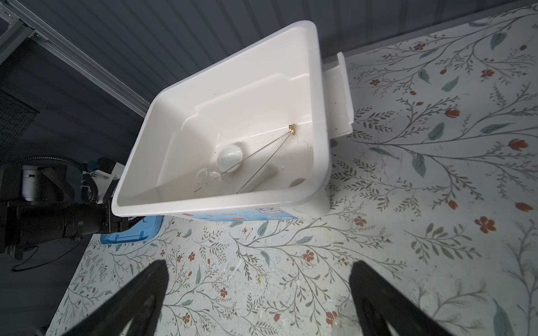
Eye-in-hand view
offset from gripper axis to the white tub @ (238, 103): 0.04m to the left, then 0.02m up
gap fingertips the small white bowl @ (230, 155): 0.35m
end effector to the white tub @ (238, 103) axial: 0.32m
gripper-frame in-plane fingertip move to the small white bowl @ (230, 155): 0.06m to the left, then 0.09m down
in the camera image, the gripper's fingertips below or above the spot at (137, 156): below
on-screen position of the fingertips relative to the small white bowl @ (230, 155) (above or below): below
